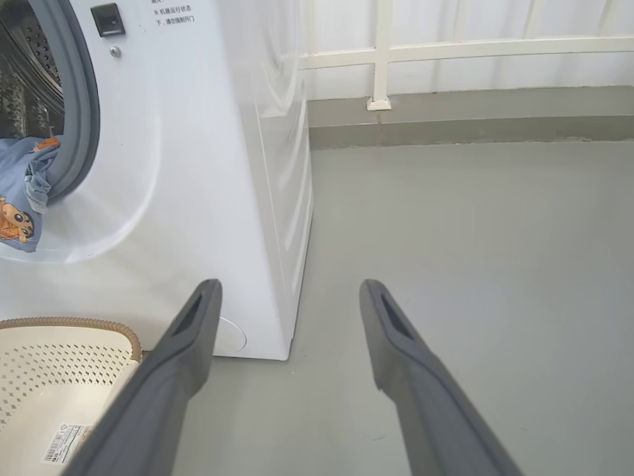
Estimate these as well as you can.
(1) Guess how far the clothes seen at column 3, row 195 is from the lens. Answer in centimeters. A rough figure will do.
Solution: About 30 centimeters from the camera.
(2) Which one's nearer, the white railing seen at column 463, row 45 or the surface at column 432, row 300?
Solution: The surface at column 432, row 300 is closer to the camera.
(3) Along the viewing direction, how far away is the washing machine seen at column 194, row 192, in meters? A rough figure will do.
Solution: The depth is 0.30 meters.
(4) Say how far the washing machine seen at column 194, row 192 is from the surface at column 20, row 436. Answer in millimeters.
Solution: About 450 millimeters apart.
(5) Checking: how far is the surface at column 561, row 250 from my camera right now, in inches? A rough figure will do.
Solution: Approximately 25 inches.
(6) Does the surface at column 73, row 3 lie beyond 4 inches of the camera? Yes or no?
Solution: Yes.
